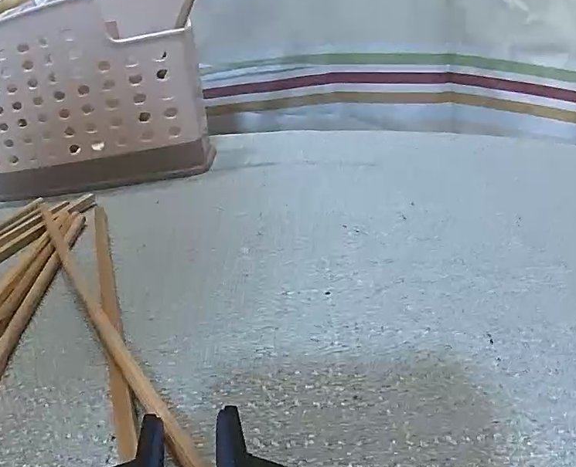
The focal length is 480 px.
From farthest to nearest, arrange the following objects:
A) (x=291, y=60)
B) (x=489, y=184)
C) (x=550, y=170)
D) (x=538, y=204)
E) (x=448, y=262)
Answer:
(x=291, y=60), (x=550, y=170), (x=489, y=184), (x=538, y=204), (x=448, y=262)

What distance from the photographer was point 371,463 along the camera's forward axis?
118 millimetres

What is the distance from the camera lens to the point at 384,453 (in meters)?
0.121

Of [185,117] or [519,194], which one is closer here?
[519,194]

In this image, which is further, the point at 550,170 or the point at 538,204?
the point at 550,170

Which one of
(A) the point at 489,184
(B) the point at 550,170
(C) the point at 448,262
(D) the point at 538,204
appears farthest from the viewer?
(B) the point at 550,170

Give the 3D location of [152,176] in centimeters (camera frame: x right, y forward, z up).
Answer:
(-9.4, 32.6, 4.2)

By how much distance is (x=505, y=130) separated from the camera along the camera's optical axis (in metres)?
0.454

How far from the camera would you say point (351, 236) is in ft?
0.758

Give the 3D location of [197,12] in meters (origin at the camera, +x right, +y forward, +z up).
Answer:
(-0.083, 0.455, 0.235)

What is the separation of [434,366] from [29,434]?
138mm

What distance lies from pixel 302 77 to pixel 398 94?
0.100m

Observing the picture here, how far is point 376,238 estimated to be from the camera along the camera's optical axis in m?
0.229

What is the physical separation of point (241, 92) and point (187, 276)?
0.333 m

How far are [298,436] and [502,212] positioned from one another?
0.185m

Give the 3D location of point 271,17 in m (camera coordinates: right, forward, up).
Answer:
(-0.007, 0.451, 0.222)

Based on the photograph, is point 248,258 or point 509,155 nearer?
point 248,258

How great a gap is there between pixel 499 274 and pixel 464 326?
4.4cm

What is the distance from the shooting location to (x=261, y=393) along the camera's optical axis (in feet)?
0.472

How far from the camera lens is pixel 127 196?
0.987 ft

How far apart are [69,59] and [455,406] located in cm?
30.2

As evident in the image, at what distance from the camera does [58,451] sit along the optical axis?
0.399 feet

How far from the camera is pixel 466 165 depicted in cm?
31.6
